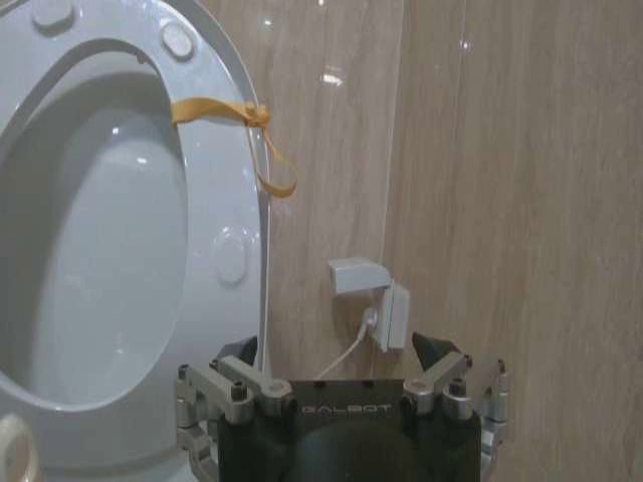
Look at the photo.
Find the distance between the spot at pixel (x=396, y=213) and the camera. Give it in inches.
I'd say 29.9 inches.
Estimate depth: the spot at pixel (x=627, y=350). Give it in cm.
The depth is 29.1 centimeters.
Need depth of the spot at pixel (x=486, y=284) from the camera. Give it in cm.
I'd say 47.4 centimeters.
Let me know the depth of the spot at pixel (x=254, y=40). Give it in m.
0.710 meters.
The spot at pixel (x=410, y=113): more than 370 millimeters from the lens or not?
Yes
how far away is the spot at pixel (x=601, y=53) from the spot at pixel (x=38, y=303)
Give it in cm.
That's roughly 66.5 centimeters.
